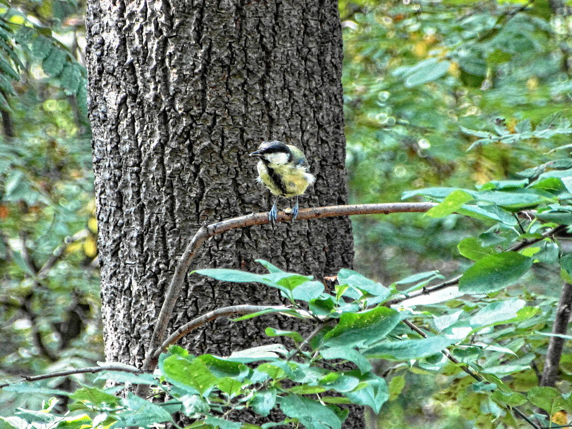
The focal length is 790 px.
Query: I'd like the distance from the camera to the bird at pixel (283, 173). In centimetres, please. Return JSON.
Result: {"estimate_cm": 88.0}
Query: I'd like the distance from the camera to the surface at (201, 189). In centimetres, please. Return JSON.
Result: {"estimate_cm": 87.0}
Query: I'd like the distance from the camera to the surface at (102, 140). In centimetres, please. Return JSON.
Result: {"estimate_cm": 90.1}
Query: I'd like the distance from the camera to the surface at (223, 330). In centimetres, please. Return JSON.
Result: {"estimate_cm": 87.1}
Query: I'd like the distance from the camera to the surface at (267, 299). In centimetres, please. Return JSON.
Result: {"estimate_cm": 88.3}
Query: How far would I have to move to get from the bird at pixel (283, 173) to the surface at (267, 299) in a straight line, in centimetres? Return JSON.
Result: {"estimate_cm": 14.3}
